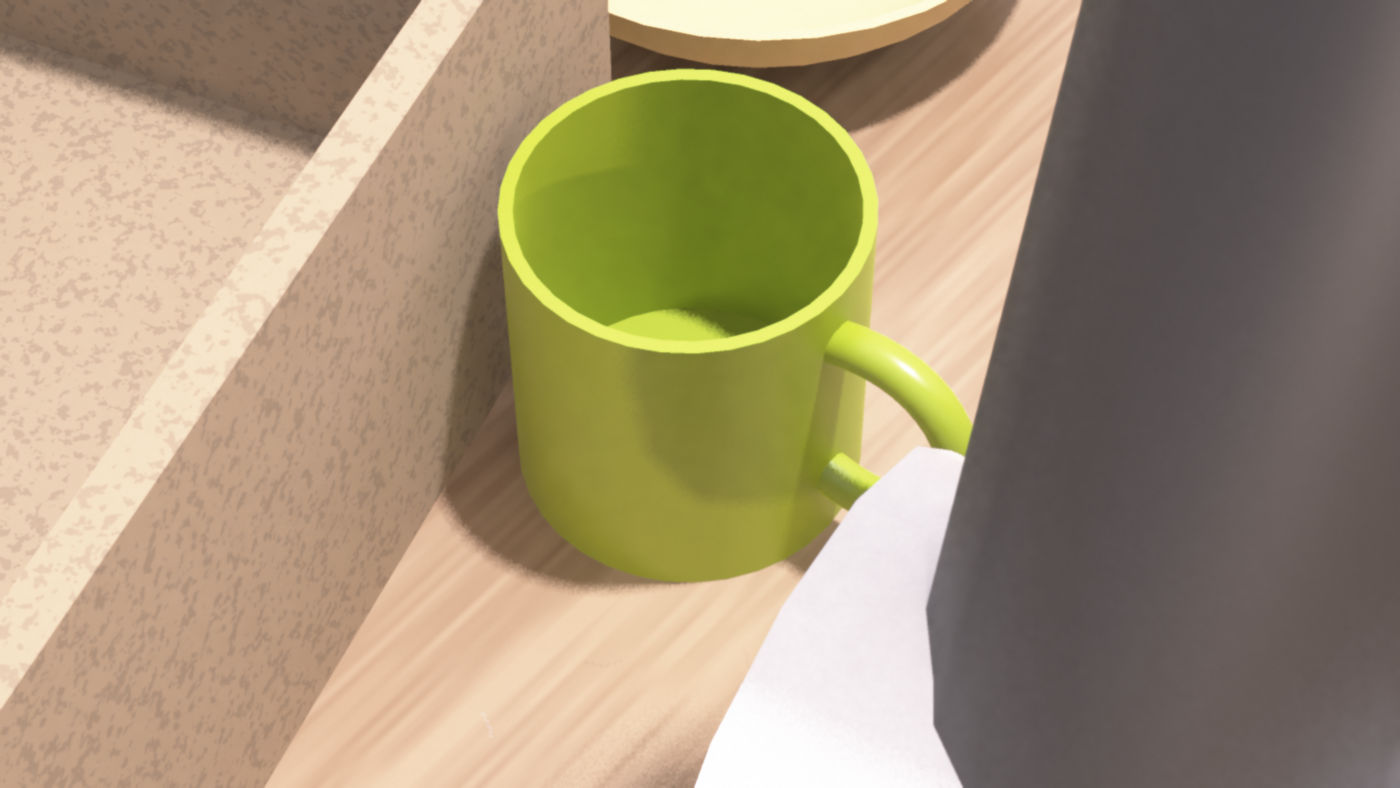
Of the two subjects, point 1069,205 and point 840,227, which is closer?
point 1069,205

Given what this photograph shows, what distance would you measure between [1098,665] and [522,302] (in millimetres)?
242

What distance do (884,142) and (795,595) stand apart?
32.0 cm

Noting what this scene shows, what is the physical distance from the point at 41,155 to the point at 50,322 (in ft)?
0.181

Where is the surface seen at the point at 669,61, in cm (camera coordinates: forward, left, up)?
(72.3, 0.8, 8.6)

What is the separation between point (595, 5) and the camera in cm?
63.1

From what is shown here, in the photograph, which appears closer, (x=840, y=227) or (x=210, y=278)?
(x=840, y=227)

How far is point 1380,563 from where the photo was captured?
336mm

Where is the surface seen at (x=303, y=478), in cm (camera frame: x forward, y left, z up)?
(55.6, 7.9, -1.7)

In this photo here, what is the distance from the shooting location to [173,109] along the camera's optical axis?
0.708 meters

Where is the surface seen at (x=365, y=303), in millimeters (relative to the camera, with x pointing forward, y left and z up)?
(557, 67, 18)

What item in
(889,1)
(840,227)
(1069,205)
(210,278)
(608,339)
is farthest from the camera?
(889,1)

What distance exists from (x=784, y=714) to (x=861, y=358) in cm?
18.5

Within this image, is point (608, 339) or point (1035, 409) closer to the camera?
point (1035, 409)

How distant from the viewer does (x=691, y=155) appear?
0.624 m

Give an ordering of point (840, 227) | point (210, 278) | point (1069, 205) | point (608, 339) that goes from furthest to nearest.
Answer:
1. point (210, 278)
2. point (840, 227)
3. point (608, 339)
4. point (1069, 205)

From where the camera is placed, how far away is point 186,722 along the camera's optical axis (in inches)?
21.22

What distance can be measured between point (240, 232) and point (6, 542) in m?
0.102

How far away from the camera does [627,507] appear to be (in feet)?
1.981

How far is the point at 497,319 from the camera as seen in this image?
25.05 inches

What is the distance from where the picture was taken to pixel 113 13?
2.295 feet

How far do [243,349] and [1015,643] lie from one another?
194 millimetres

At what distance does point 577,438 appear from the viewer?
0.593m
